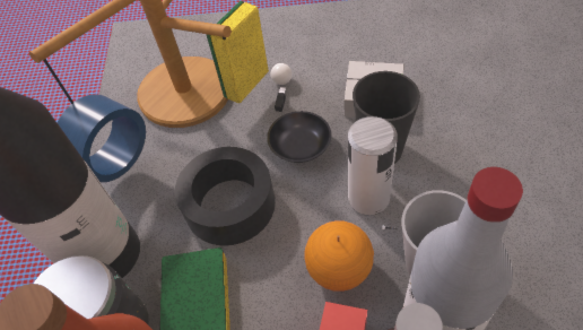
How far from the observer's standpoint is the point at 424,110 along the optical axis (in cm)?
73.4

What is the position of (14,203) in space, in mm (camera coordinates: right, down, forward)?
(-239, 34, 470)

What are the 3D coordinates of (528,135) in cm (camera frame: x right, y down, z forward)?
(32.7, -4.1, 69.2)

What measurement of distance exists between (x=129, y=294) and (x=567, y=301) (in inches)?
18.64

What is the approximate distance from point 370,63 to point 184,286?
1.310 ft

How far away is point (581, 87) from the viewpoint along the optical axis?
0.732 metres

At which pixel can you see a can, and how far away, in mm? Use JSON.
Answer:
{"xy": [371, 164], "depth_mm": 551}

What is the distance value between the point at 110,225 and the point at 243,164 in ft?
0.557

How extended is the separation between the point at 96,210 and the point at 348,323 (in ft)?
0.918

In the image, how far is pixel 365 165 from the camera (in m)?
0.555

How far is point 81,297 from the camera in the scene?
0.501m

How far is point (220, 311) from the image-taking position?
1.846 feet

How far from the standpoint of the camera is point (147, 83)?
795 mm

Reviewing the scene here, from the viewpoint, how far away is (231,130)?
745mm

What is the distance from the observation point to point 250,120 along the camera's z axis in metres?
0.753
